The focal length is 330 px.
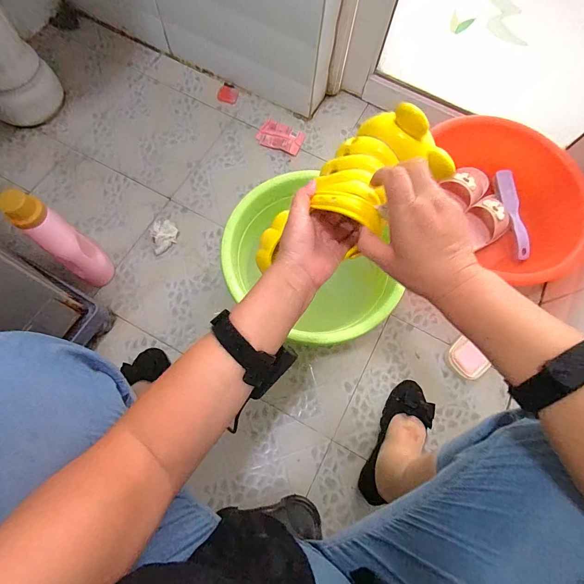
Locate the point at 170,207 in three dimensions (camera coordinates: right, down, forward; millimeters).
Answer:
(-298, -207, 812)

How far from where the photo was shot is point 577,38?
0.62 meters

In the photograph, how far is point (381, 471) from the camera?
0.59 m

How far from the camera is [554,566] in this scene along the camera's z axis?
251 millimetres

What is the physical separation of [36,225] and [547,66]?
3.379 feet

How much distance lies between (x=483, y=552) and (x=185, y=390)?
0.974ft

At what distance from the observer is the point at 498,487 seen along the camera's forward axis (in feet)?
0.96

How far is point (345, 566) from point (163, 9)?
1.21 m

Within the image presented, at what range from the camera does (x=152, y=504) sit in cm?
26.7

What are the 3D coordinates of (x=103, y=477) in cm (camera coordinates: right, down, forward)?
(-13.9, 13.7, 24.5)

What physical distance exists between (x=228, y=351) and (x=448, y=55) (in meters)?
0.83

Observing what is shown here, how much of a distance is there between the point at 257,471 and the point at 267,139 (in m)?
0.79

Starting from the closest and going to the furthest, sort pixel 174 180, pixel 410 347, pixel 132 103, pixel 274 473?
pixel 274 473 → pixel 410 347 → pixel 174 180 → pixel 132 103

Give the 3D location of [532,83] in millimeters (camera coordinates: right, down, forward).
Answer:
(512, -442, 704)

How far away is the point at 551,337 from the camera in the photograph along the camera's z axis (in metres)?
0.24

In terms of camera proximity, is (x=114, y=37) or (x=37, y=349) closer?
(x=37, y=349)

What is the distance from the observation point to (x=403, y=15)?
2.362ft

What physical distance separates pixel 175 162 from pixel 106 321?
43.5 centimetres

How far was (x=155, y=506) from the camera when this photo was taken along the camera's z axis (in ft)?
0.89

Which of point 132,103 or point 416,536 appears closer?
point 416,536

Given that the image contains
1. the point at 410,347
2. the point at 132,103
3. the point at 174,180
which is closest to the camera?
the point at 410,347

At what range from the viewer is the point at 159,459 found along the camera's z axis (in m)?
0.29

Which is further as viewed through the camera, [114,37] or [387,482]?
[114,37]
